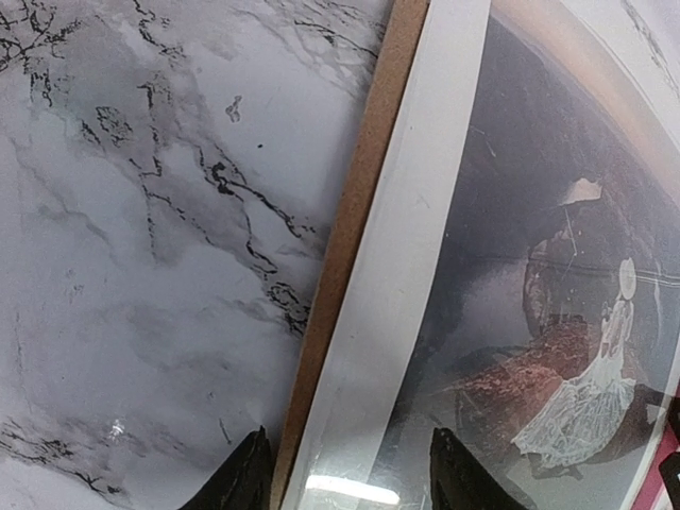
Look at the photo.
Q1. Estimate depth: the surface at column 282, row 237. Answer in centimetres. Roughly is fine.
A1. About 10 centimetres.

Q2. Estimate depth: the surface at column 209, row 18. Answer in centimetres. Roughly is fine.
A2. About 9 centimetres.

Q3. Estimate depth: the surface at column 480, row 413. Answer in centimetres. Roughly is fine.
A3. About 12 centimetres.

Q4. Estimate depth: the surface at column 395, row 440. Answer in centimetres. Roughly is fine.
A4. About 11 centimetres.

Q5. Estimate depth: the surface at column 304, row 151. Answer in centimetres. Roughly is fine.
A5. About 10 centimetres.

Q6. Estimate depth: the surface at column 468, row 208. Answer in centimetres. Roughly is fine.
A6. About 11 centimetres.

